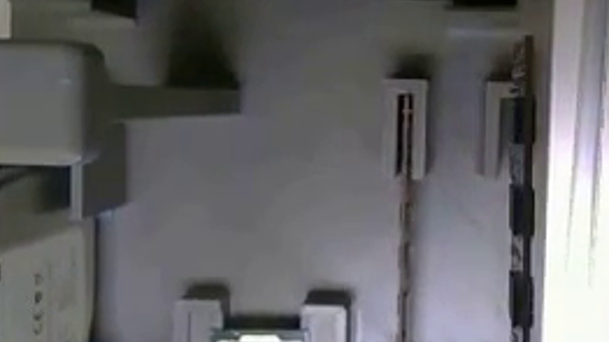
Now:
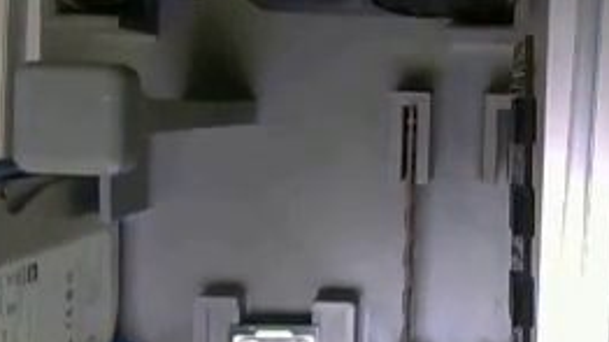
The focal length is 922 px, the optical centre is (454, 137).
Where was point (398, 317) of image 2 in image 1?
[393, 321]
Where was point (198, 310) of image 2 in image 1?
[179, 314]
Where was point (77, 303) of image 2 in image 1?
[47, 307]
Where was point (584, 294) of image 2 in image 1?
[592, 296]
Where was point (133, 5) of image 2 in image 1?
out of view
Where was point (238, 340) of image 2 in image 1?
out of view
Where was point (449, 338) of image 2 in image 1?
out of view
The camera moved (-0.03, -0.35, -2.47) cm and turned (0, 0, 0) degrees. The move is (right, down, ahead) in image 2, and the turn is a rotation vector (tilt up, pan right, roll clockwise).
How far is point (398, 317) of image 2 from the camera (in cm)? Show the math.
Same point in image 1: (393, 321)
Lens distortion: small
Corrected for the turn = (393, 321) rotated by (0, 0, 0) degrees = (393, 321)
Disparity in x = 393 - 398 = -5 px, too small to triangulate
Depth ≈ 37.5 cm
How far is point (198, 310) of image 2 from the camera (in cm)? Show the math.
Same point in image 1: (179, 314)
Lens distortion: small
Corrected for the turn = (179, 314) rotated by (0, 0, 0) degrees = (179, 314)
Disparity in x = 179 - 198 = -19 px
Pixels from centre = 179 - 454 = -275 px
Depth = (focal length × move right - pixels from centre × move ahead) / disparity = (922 × (-0.03) - (-275) × (-2.47)) / (-19) = (-27.66 - 679.25) / (-19) = -706.91 / (-19) = 37.2 cm
